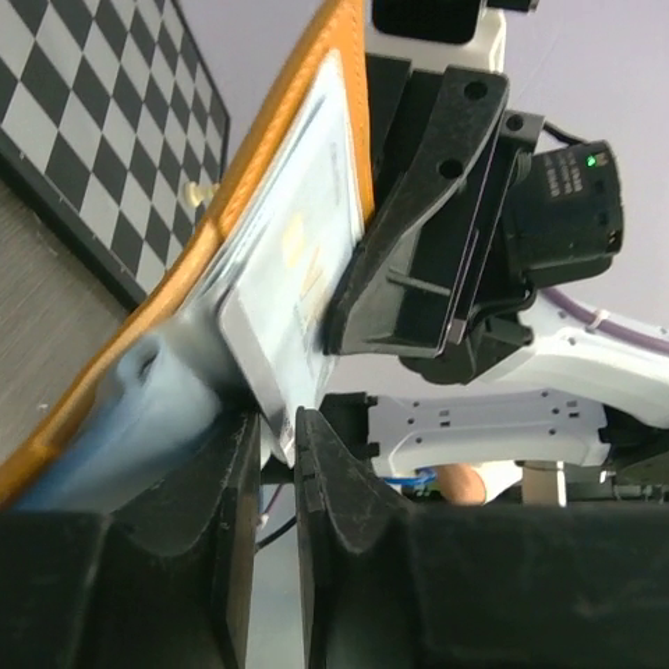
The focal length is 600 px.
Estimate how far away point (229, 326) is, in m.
0.117
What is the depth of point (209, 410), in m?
0.130
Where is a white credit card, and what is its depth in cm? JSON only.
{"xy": [303, 222], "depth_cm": 13.0}
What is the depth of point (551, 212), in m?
0.279
